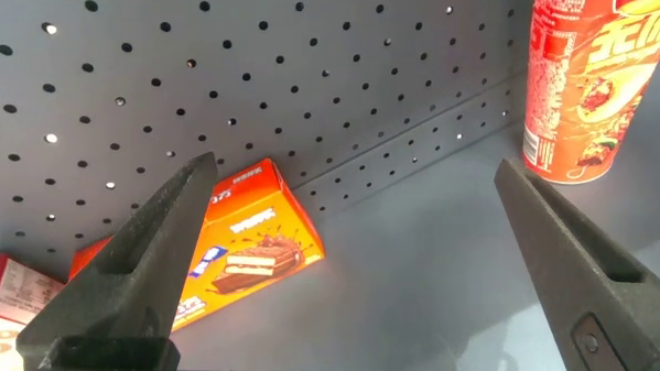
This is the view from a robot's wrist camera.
Question: what's the real distance pixel 514,303 to the flat orange cardboard box located at 250,235
Round it.
Answer: Roughly 8 inches

Question: Camera-wise, pixel 536,205 or pixel 514,303, which is closer?
Answer: Pixel 536,205

Question: How far is pixel 466,56 located from pixel 486,351? Round it.
Answer: Roughly 9 inches

